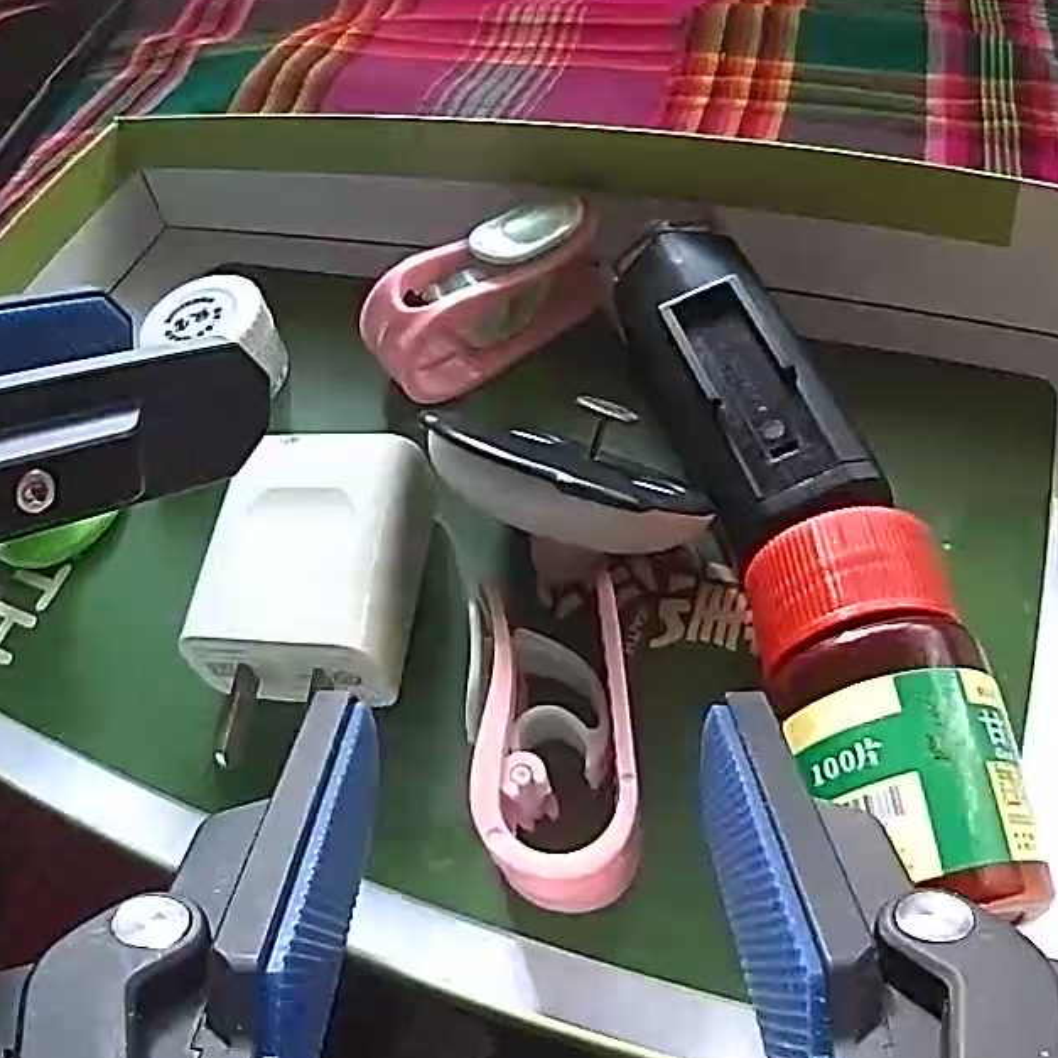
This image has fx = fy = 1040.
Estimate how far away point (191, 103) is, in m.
0.30
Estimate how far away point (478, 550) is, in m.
0.16
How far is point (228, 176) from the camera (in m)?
0.23
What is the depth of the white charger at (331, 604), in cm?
16.4
